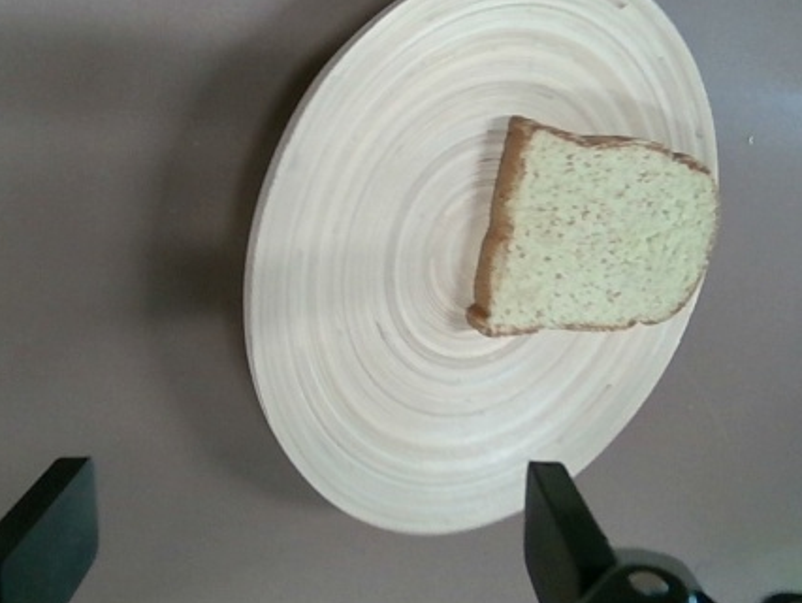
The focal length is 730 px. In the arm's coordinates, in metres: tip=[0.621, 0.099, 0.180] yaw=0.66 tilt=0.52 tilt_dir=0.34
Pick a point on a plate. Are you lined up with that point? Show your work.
Plate: at (411, 417)
Going straight down, the gripper lands at: (131, 284)
Gap right in the picture ≈ 0.137 m
Gap up in the picture ≈ -0.096 m
Picture right, in the arm's axes = (cos(yaw), sin(yaw)) = (cos(0.66), sin(0.66)) = (0.790, 0.613)
Picture up, in the arm's axes = (-sin(yaw), cos(yaw)) = (-0.613, 0.790)
Move = gap right × picture right + gap up × picture up = 0.137 × (0.790, 0.613) + (-0.096) × (-0.613, 0.790) = (0.167, 0.008) m
Target = tip + move = (0.621, 0.099) + (0.167, 0.008) = (0.788, 0.107) m
Length of the move = √(0.167² + 0.008²) = 0.167 m
Lined up (within 0.02 m)? 0.167 ≥ 0.02, so no
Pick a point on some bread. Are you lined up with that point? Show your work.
Bread: at (603, 225)
Going straight down, the gripper lands at: (131, 284)
Gap right in the picture ≈ 0.249 m
Gap up in the picture ≈ 0.001 m
Picture right, in the arm's axes = (cos(yaw), sin(yaw)) = (cos(0.66), sin(0.66)) = (0.790, 0.613)
Picture up, in the arm's axes = (-sin(yaw), cos(yaw)) = (-0.613, 0.790)
Move = gap right × picture right + gap up × picture up = 0.249 × (0.790, 0.613) + 0.001 × (-0.613, 0.790) = (0.196, 0.153) m
Target = tip + move = (0.621, 0.099) + (0.196, 0.153) = (0.817, 0.252) m
Length of the move = √(0.196² + 0.153²) = 0.249 m
Lined up (within 0.02 m)? 0.249 ≥ 0.02, so no
